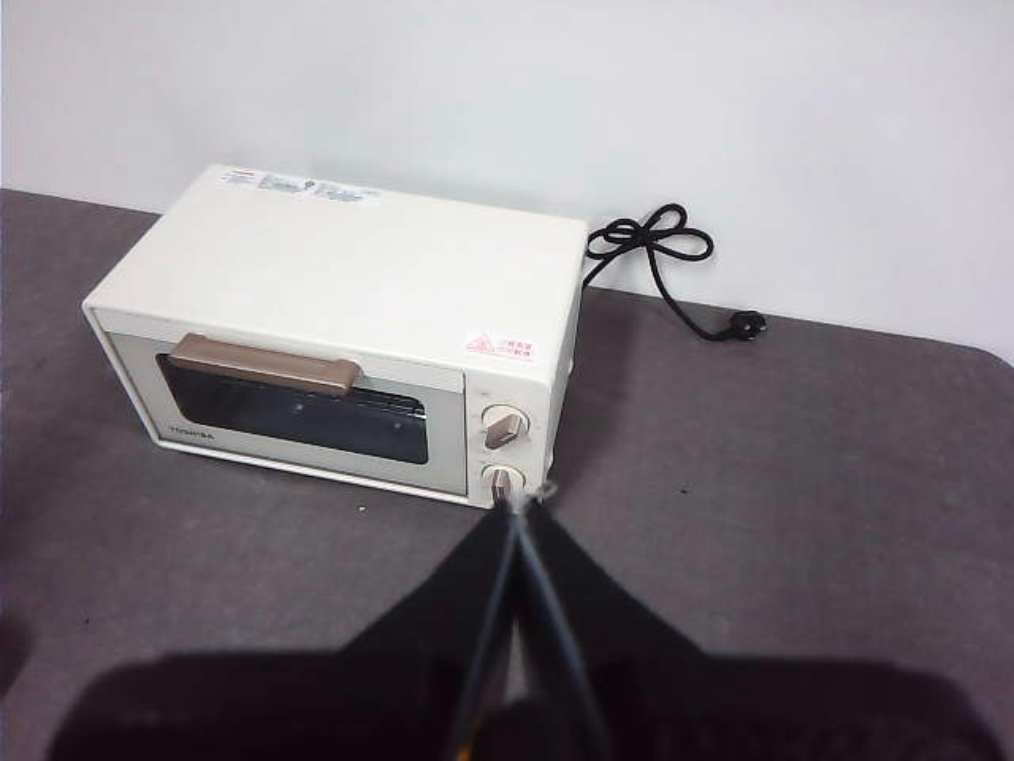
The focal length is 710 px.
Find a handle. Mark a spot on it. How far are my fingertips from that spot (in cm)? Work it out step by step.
Where the fingertips would meet: at (525, 550), depth ≈ 12.3 cm
Handle: at (325, 376), depth ≈ 51.5 cm
Ahead = object depth − fingertip depth = 51.5 − 12.3 = 39.2 cm
Right of the fingertips ≈ -14.1 cm
Down from the fingertips ≈ -3.1 cm
Total distance = √(ahead² + right² + down²) = √(39.2² + (-14.1)² + (-3.1)²) = 41.8 cm
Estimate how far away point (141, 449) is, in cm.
69.2
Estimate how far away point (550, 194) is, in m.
0.828
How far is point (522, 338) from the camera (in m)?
0.533
